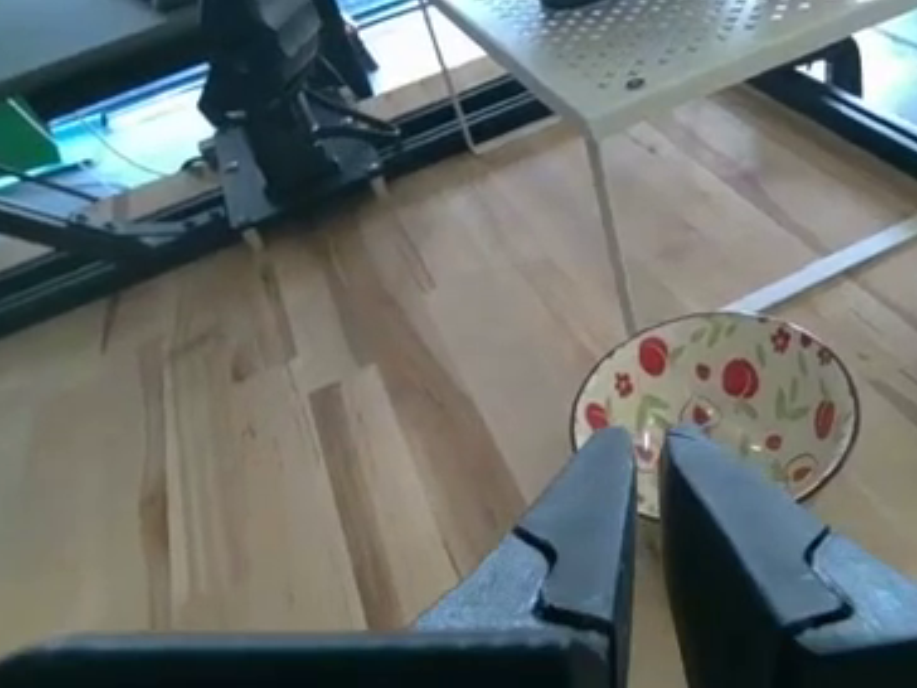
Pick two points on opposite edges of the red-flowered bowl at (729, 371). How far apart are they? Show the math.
Real size ~ 12.2 cm
Edges: (574, 430), (856, 391)
Apparent size = sqrt((856 - 574)**2 + (430 - 391)**2) = 285 px
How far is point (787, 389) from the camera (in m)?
0.382
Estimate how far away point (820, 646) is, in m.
0.056
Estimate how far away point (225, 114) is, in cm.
61.2
